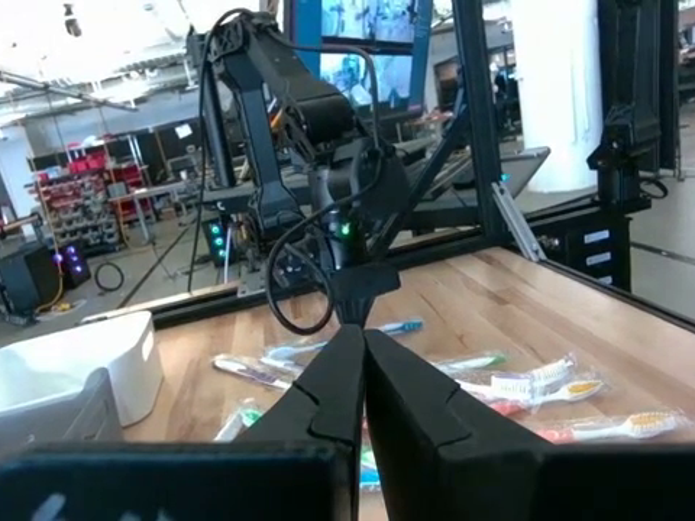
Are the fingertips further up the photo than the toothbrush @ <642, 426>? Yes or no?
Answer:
Yes.
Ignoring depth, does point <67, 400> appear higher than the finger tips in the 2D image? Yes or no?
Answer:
No.
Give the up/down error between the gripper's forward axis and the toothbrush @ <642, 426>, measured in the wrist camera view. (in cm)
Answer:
Measured in the wrist cam image, the toothbrush @ <642, 426>'s vertical distance from the end effector's aim line is 15.7 centimetres down.
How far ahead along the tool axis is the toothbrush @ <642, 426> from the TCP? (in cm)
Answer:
Along the tool axis, the toothbrush @ <642, 426> sits beyond the tool tip by 16.5 centimetres.
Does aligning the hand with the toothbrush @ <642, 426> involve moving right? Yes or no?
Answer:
yes
